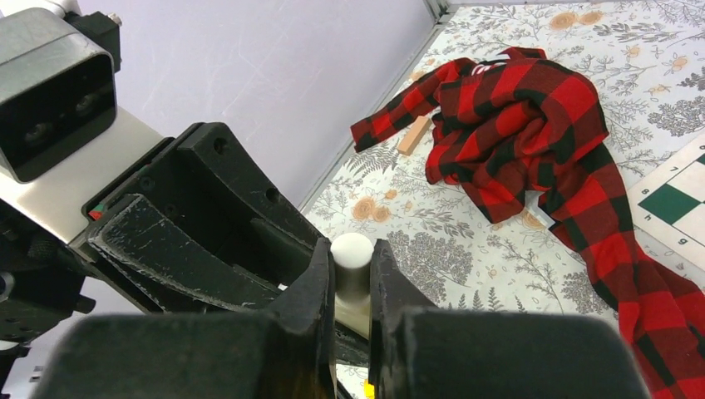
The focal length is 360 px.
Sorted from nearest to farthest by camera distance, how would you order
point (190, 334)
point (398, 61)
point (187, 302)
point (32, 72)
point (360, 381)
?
point (190, 334) → point (32, 72) → point (187, 302) → point (360, 381) → point (398, 61)

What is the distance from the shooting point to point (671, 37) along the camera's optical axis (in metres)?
0.473

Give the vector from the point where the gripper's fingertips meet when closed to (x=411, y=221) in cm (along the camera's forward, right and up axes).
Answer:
(41.3, 8.8, -1.0)

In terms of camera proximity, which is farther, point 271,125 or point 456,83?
point 271,125

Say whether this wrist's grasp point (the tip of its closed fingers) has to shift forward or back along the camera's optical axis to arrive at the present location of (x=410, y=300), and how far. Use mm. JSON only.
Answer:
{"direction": "back", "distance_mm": 64}

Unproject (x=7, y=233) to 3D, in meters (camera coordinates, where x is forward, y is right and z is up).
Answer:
(0.171, -0.168, -0.015)

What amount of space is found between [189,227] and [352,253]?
79mm

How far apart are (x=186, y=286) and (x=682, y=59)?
2.009 feet

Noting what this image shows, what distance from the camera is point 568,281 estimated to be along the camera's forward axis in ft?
1.323

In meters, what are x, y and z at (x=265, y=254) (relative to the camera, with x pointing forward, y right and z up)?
(0.181, -0.045, -0.026)

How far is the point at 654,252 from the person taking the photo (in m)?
0.372

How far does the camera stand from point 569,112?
13.92 inches

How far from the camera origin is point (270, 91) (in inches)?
26.57

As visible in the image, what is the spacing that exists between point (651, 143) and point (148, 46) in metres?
0.693

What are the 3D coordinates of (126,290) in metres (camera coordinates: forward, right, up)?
(0.146, -0.094, -0.036)

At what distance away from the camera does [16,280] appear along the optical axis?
0.198 metres

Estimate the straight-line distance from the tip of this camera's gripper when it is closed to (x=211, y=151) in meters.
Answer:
0.073

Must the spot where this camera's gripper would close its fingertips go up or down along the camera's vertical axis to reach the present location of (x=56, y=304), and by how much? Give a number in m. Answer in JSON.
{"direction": "down", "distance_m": 0.042}

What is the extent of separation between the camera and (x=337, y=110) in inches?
30.66

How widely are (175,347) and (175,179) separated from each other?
13.5cm

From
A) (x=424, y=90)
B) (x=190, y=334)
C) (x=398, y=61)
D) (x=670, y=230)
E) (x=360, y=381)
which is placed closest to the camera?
(x=190, y=334)

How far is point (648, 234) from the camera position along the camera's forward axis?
38.2 cm

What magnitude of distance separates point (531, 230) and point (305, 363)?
1.506 ft

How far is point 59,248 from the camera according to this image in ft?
0.660

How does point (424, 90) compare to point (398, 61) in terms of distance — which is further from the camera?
point (398, 61)

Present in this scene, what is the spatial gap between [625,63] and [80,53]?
61.4 cm

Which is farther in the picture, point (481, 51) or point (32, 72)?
point (481, 51)
